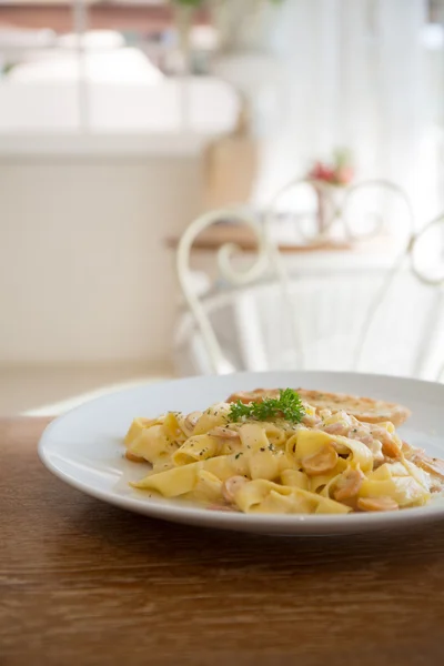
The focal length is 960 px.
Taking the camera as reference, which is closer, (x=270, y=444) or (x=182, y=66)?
(x=270, y=444)

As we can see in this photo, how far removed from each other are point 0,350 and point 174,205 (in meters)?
1.12

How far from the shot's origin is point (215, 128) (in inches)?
186

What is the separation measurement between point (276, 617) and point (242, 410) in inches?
9.1

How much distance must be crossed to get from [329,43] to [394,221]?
0.90 metres

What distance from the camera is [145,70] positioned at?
15.8 ft

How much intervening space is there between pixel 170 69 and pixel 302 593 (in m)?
4.44

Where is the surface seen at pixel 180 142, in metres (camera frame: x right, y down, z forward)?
(-0.20, -0.91, 4.60)

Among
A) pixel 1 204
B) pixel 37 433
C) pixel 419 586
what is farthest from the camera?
pixel 1 204

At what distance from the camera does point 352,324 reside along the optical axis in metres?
2.34

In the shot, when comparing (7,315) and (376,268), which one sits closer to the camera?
(376,268)

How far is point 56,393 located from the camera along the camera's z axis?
165 inches

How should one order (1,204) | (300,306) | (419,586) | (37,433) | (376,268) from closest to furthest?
(419,586)
(37,433)
(300,306)
(376,268)
(1,204)

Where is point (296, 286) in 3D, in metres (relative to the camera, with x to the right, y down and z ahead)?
(0.17, -0.11, 2.20)

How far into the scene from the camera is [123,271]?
4.71 meters

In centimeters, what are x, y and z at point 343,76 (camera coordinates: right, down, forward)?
(57, -121, 452)

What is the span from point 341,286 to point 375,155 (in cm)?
230

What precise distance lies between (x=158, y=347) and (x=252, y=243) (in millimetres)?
1958

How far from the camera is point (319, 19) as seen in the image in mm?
4508

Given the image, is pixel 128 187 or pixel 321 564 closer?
pixel 321 564

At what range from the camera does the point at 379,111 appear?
4.41 m

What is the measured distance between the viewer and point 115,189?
4617 mm

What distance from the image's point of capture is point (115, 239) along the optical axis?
15.3ft
